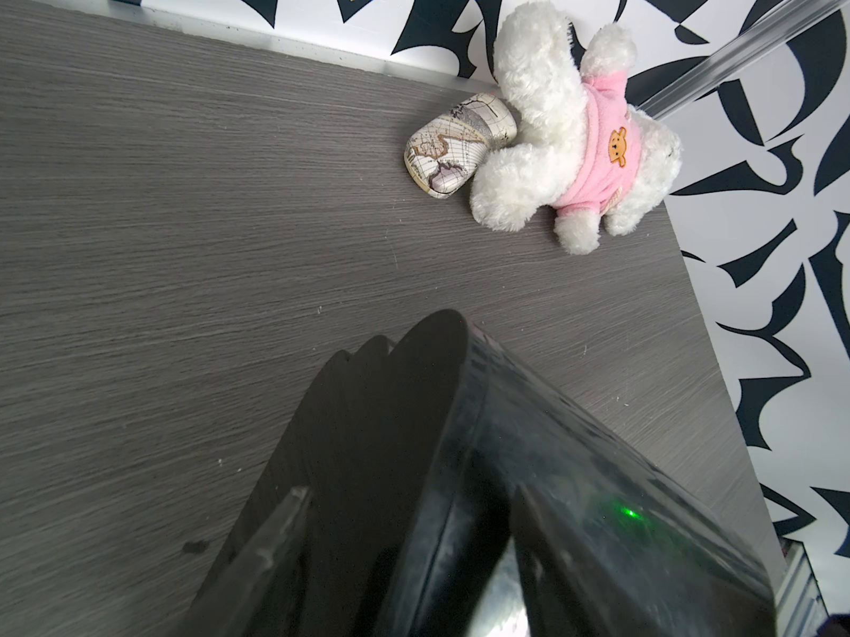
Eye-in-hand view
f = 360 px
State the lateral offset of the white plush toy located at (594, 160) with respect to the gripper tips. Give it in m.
0.201 meters right to line up with the white plush toy located at (594, 160).

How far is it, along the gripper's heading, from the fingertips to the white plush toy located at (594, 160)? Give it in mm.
346 millimeters from the fingertips.

